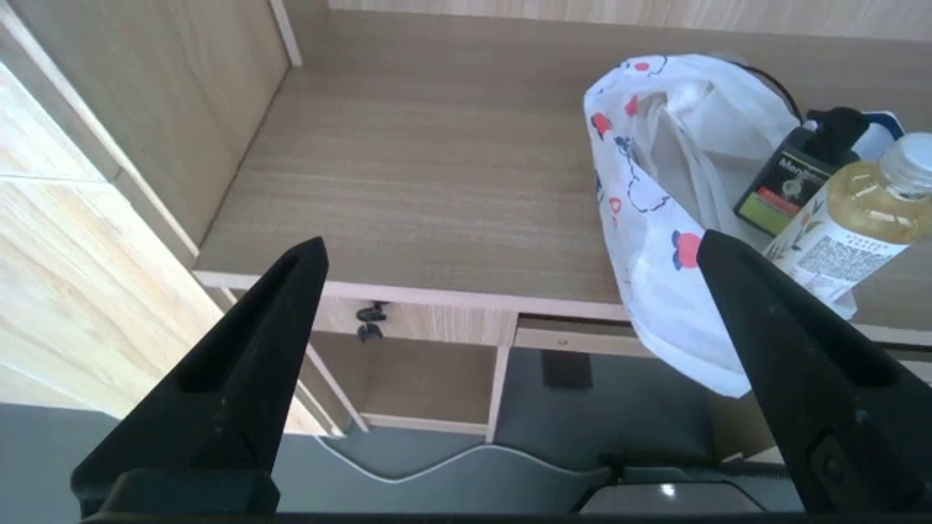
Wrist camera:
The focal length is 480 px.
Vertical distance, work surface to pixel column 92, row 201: 3.4 inches.
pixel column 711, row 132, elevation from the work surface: 1.1 inches.
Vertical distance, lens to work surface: 14.8 inches.
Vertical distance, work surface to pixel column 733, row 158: 0.7 inches.
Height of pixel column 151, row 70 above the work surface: 5.7 inches.
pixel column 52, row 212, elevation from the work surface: 2.7 inches.
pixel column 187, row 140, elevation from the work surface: 3.0 inches.
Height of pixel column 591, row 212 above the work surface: 0.0 inches.
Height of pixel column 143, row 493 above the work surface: 12.0 inches.
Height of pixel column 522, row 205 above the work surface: 0.0 inches.
